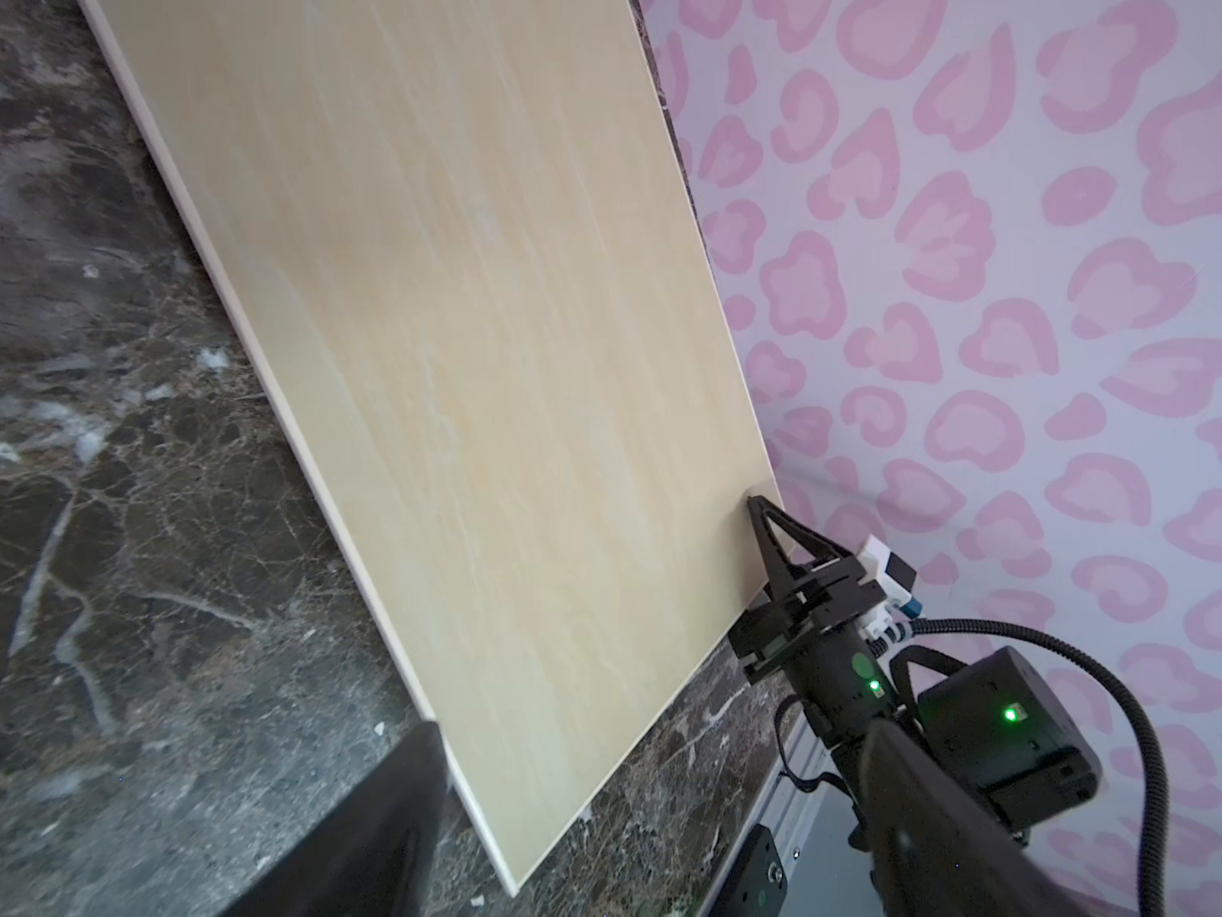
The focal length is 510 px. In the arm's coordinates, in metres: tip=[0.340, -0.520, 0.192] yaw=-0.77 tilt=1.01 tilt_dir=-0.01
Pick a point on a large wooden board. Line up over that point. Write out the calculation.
Large wooden board: pixel (417, 160)
Going straight down, the gripper lands at: (328, 637)
Offset right in the picture ≈ 0.014 m
Offset up in the picture ≈ 0.202 m
Picture right, in the arm's axes = (cos(yaw), sin(yaw)) = (cos(-0.77), sin(-0.77)) = (0.718, -0.696)
Picture up, in the arm's axes = (-sin(yaw), cos(yaw)) = (0.696, 0.718)
Move = offset right × picture right + offset up × picture up = 0.014 × (0.718, -0.696) + 0.202 × (0.696, 0.718) = (0.151, 0.135) m
New position = tip + move = (0.340, -0.520) + (0.151, 0.135) = (0.491, -0.385) m
Length of the move = √(0.151² + 0.135²) = 0.203 m
Lined up before moving (within 0.02 m)? 0.203 ≥ 0.02, so no
